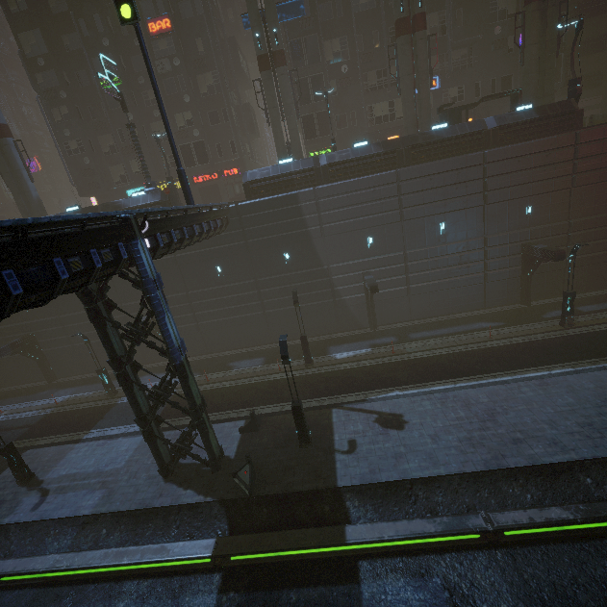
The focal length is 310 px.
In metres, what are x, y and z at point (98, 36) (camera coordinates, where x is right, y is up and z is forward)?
(-18.80, 24.59, 28.28)

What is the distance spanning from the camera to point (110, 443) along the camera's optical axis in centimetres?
1844

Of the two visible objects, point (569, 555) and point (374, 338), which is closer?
point (569, 555)

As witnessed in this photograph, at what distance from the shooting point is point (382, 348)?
22539 millimetres

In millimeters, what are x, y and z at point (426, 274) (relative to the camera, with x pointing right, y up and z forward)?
(9781, 2302, 24361)

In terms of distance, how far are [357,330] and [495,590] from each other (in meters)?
18.0

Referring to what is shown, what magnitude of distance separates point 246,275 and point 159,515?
16.5 m

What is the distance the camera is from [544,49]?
22.8m

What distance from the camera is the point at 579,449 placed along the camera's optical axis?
39.9ft

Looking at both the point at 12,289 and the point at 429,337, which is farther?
the point at 429,337

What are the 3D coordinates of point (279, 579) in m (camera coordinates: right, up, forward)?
(-0.85, -9.85, 11.02)

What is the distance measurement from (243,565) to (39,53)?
43981mm

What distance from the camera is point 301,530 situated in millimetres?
11746

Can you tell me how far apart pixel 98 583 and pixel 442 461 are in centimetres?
1458

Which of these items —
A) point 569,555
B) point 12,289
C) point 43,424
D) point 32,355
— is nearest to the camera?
point 12,289

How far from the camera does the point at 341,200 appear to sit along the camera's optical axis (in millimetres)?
22804

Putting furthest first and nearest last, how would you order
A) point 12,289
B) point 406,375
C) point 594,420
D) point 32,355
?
point 32,355
point 406,375
point 594,420
point 12,289

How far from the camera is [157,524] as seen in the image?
13.5 metres

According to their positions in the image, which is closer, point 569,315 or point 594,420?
point 594,420

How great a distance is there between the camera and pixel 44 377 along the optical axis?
28342 millimetres

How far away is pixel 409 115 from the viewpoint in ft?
80.7

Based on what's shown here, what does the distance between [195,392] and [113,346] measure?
390cm

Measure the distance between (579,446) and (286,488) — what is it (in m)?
12.0
